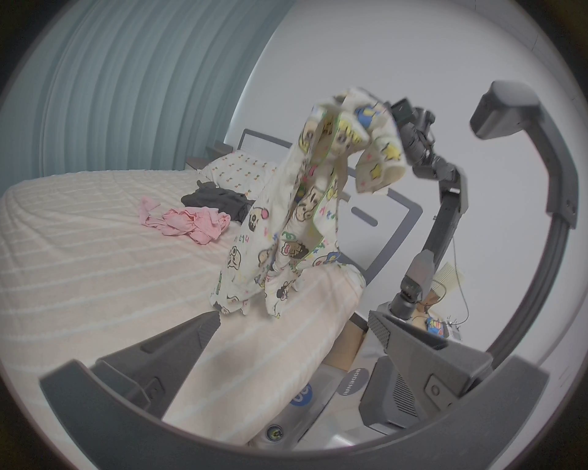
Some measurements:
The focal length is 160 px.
From the camera, how far is the point at (x=158, y=314)? 27.3 cm.
Along the viewing direction, how far away is the point at (x=170, y=303)? 31.1 cm.
Depth of the point at (x=291, y=330) from the viewer? 39.9 cm.
